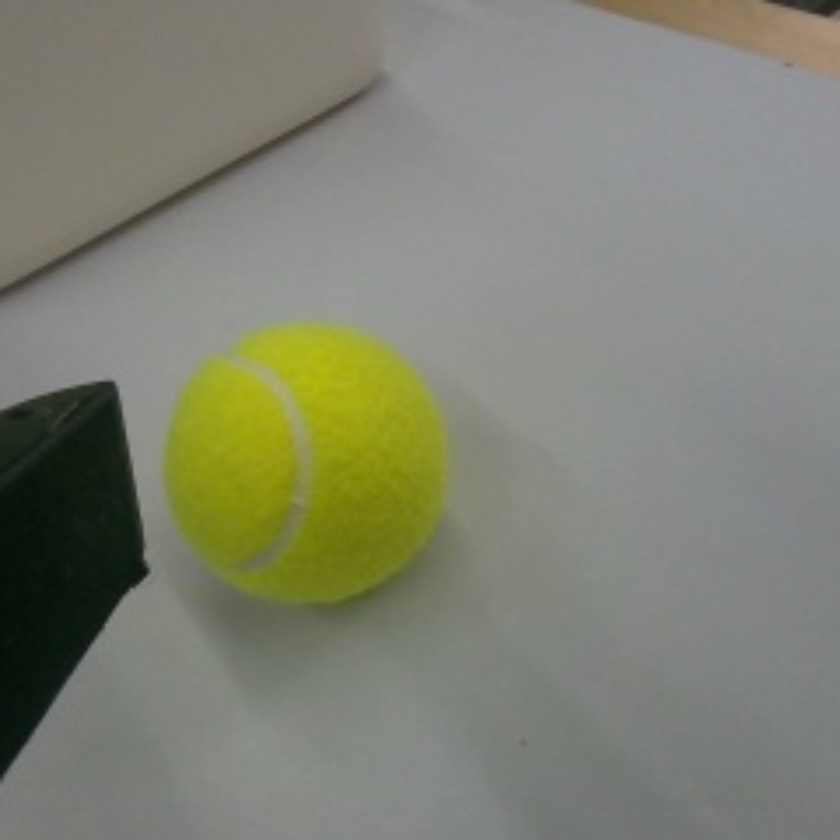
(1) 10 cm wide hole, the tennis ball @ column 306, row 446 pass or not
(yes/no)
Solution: Yes.
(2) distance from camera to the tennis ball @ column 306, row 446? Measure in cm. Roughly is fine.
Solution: About 15 cm from the camera.
